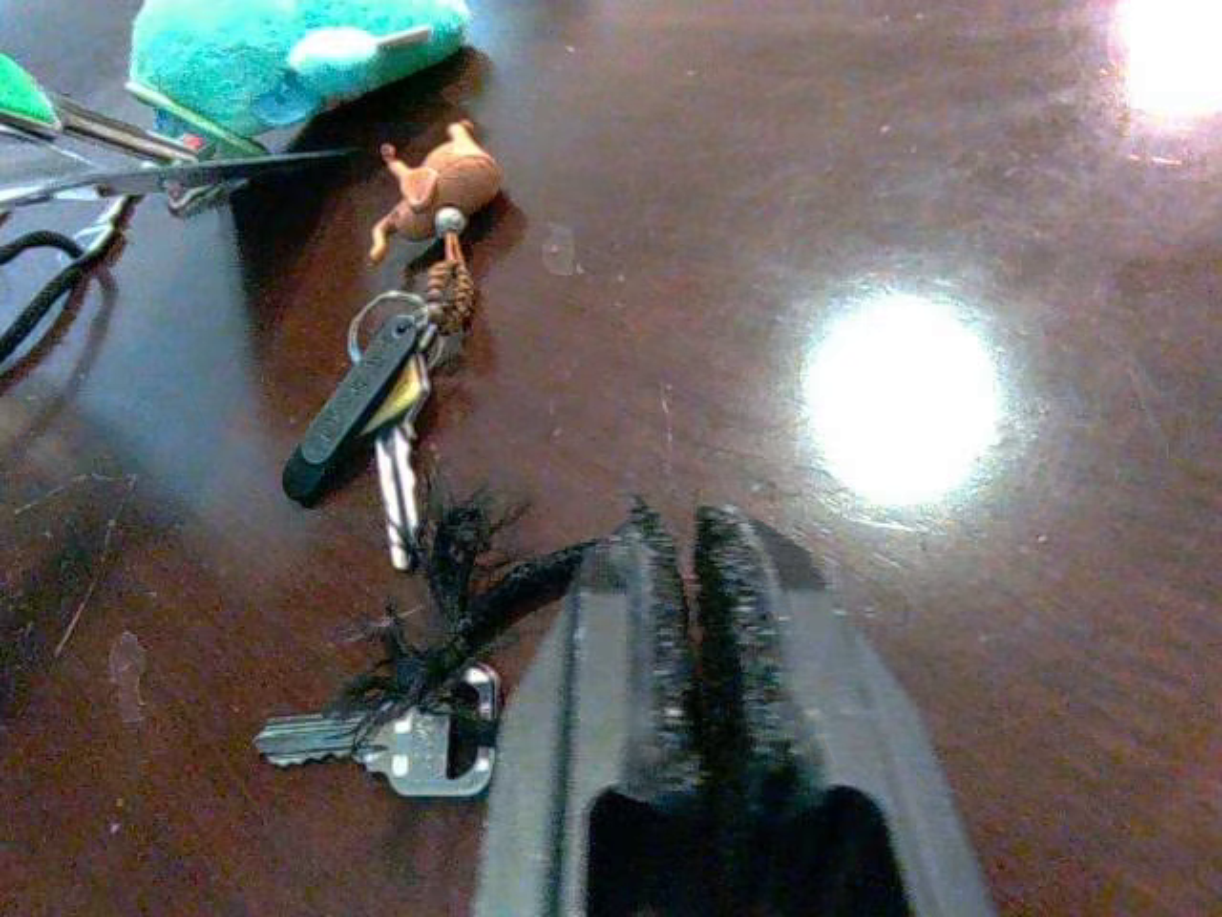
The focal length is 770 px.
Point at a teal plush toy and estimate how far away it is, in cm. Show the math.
Location: (231, 71)
Edges: (130, 76), (403, 76)
Size in pixels = 403 - 130 = 273 px
Physical size: about 7.7 cm
Depth = focal length * physical size / size in pixels = 770 * 7.7 / 273 = 21.7 cm
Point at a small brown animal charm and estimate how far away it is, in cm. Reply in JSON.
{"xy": [461, 176], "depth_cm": 18.4}
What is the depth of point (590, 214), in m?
0.18
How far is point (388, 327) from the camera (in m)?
0.17
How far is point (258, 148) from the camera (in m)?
0.24
